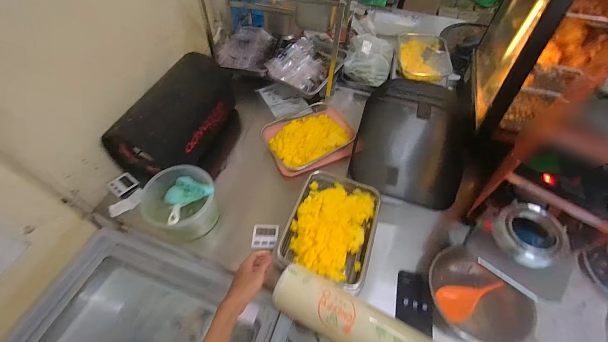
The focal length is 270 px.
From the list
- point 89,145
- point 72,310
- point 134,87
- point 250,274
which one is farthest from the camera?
point 134,87

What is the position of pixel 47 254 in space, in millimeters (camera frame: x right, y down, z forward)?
(-599, 196, 637)

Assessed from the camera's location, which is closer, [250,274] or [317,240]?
[250,274]

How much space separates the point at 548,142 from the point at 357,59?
0.763 metres

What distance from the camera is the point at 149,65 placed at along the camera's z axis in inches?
34.33

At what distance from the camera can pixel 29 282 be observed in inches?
24.41

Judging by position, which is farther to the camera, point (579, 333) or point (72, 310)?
point (72, 310)

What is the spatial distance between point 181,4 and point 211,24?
19.8 centimetres

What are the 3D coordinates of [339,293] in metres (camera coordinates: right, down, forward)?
(0.067, 0.232, 0.516)

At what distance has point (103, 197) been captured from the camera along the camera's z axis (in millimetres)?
805

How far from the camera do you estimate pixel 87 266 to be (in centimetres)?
69.0

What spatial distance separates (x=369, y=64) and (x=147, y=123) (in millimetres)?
826

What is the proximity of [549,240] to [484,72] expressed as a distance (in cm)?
60.4

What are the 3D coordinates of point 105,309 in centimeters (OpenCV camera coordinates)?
(-55.5, 38.9, 76.3)

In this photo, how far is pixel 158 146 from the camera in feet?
2.598

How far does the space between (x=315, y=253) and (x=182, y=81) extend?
62.7cm

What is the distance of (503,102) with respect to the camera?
0.751m

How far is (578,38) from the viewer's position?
0.713 metres

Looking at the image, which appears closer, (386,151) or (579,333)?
(579,333)

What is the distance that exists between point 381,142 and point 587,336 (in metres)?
0.931

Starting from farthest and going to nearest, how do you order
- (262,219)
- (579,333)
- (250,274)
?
(262,219) → (579,333) → (250,274)

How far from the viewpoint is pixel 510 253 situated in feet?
1.906

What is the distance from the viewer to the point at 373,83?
1.048 m
